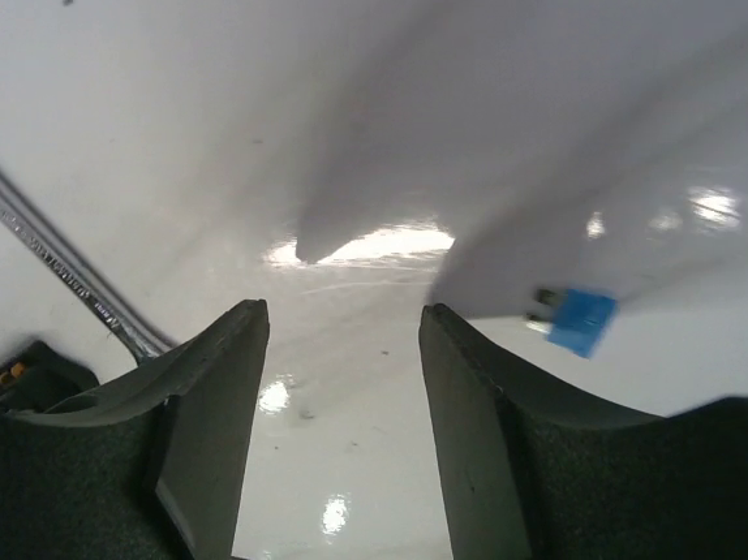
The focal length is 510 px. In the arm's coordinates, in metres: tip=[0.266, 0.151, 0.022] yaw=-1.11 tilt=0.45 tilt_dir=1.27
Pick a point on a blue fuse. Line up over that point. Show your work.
Blue fuse: at (579, 318)
Spot straight below the gripper: (349, 286)
Gap right in the image ≈ 0.066 m
Gap up in the image ≈ 0.005 m (as if seen from straight overhead; perspective puts the point's pixel below the landing spot)
Image right, in the arm's axes = (cos(yaw), sin(yaw)) = (cos(-1.11), sin(-1.11)) = (0.445, -0.896)
Image up, in the arm's axes = (-sin(yaw), cos(yaw)) = (0.896, 0.445)
Move = gap right × image right + gap up × image up = 0.066 × (0.445, -0.896) + 0.005 × (0.896, 0.445) = (0.034, -0.057) m
Target = tip + move = (0.266, 0.151) + (0.034, -0.057) = (0.300, 0.094) m
Distance to move = √(0.034² + (-0.057)²) = 0.066 m
Lined up already (within 0.02 m)? 0.066 ≥ 0.02, so no
